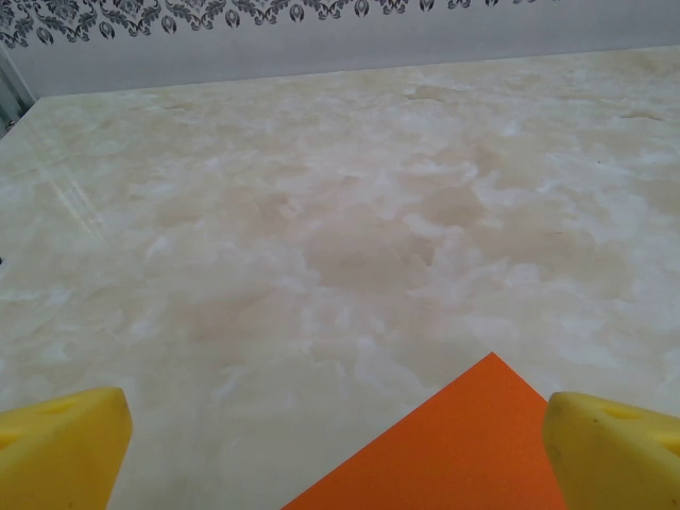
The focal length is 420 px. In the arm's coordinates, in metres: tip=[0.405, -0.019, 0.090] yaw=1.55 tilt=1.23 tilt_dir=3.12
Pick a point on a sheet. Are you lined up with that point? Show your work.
Sheet: pixel (468, 446)
Where the gripper would land if lowered straight down: (339, 505)
Error right in the image ≈ 0.050 m
Error up in the image ≈ 0.019 m
Image right, in the arm's axes = (cos(yaw), sin(yaw)) = (cos(1.55), sin(1.55)) = (0.021, 1.000)
Image up, in the arm's axes = (-sin(yaw), cos(yaw)) = (-1.000, 0.021)
Move = error right × image right + error up × image up = 0.050 × (0.021, 1.000) + 0.019 × (-1.000, 0.021) = (-0.018, 0.050) m
Target = tip + move = (0.405, -0.019) + (-0.018, 0.050) = (0.387, 0.031) m
Length of the move = √((-0.018)² + 0.050²) = 0.053 m
Lined up (within 0.02 m)? 0.053 ≥ 0.02, so no
